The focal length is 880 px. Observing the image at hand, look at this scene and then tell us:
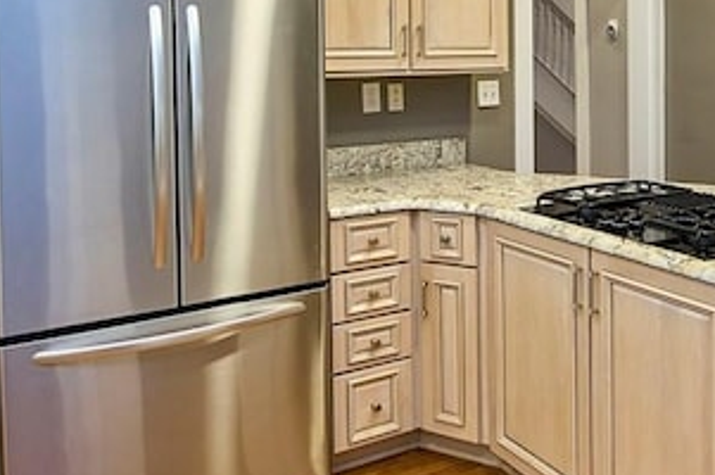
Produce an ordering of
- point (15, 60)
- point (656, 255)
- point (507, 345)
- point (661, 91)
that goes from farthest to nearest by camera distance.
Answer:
point (661, 91), point (507, 345), point (15, 60), point (656, 255)

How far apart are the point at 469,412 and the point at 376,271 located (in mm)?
549

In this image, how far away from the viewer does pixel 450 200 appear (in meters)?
2.81

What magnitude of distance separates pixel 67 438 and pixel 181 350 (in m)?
0.34

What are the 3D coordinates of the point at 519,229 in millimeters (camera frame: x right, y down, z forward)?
(469, -24, 2520)

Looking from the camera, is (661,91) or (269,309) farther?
(661,91)

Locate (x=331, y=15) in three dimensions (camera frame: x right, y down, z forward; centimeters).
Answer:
(-8, -76, 304)

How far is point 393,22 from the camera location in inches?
124

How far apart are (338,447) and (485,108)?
159 centimetres

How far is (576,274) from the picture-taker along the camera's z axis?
225 centimetres

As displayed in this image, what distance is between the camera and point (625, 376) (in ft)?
6.86

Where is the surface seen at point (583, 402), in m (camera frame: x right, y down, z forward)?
(0.59, 0.43, 2.28)

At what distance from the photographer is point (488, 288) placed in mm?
2741

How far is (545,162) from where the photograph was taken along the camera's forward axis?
6449mm

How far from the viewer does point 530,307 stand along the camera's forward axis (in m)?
2.50

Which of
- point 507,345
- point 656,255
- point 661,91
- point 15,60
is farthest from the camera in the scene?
point 661,91

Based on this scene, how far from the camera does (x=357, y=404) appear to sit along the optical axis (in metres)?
2.91

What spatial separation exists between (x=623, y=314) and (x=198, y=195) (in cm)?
116

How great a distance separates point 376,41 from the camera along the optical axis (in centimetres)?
312

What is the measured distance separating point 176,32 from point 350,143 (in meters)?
1.20

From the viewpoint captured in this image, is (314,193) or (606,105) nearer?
(314,193)

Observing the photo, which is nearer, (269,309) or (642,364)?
(642,364)

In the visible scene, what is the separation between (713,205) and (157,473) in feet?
5.49
